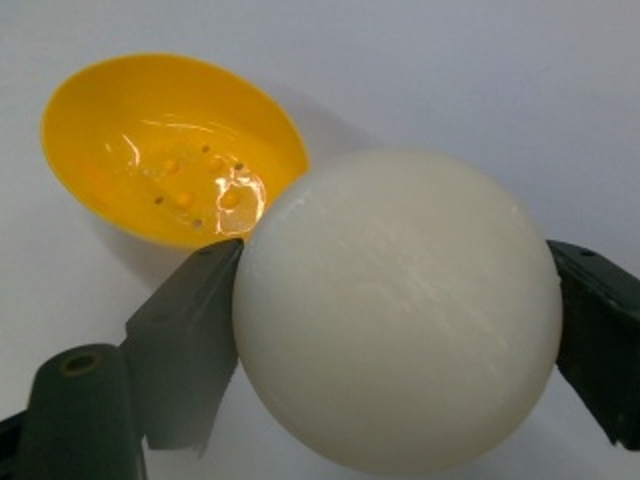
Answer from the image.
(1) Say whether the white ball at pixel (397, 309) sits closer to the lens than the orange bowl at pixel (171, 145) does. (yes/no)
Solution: yes
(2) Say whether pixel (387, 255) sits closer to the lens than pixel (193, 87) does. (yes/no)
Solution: yes
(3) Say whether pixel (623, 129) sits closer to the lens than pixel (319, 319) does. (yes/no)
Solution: no
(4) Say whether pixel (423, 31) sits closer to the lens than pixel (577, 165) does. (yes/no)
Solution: no
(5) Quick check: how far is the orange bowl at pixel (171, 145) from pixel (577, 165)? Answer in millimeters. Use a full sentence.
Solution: The estimated distance from pixel (577, 165) to the orange bowl at pixel (171, 145) is 191 mm.
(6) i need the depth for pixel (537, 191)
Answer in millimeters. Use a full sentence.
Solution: The camera sees pixel (537, 191) at a depth of 193 mm.
